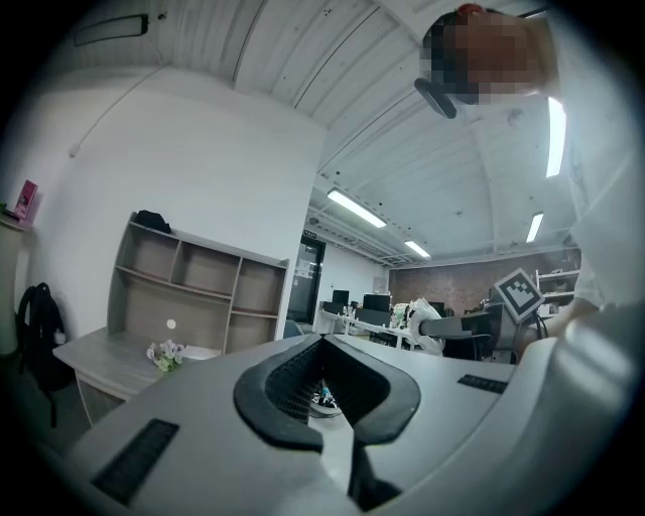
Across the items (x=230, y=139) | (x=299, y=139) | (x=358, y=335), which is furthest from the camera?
(x=358, y=335)

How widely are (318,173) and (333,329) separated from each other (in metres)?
4.002

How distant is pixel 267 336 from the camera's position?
2.847ft

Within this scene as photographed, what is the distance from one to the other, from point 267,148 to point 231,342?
139.2 cm

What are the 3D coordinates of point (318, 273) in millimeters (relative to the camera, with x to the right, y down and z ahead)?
(-82, 425, 4391)

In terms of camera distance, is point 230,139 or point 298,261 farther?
point 298,261

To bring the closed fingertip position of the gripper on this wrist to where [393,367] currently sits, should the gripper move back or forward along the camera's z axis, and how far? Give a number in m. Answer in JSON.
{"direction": "back", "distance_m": 0.051}

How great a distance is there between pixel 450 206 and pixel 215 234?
3.403 meters

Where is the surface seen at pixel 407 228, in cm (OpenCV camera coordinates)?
(204.7, -73.6, 331.5)

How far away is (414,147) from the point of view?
145.0 cm

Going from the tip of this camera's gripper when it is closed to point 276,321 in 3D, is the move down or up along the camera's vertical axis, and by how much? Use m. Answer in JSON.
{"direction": "down", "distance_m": 0.301}

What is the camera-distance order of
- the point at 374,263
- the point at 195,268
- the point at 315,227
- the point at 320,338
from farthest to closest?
the point at 374,263, the point at 315,227, the point at 195,268, the point at 320,338

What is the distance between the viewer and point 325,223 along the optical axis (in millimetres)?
3754

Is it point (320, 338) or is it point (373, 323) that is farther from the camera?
point (373, 323)

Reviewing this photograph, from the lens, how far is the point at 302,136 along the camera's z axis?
1.233 meters

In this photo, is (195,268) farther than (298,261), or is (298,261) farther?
(298,261)

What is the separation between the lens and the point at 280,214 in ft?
3.359

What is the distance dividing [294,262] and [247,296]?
38.1cm

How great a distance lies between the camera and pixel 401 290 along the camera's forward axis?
206.40 inches

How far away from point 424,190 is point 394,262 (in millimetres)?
3673

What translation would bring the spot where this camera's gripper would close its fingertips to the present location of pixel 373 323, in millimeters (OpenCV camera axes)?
(925, 1107, 2449)

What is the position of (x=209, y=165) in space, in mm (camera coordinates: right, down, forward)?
(-737, -612, 769)

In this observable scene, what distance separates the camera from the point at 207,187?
0.764 metres

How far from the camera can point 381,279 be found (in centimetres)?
552.5

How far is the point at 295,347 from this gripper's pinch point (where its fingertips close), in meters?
0.033

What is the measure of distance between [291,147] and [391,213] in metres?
2.452

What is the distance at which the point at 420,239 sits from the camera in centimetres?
366.9
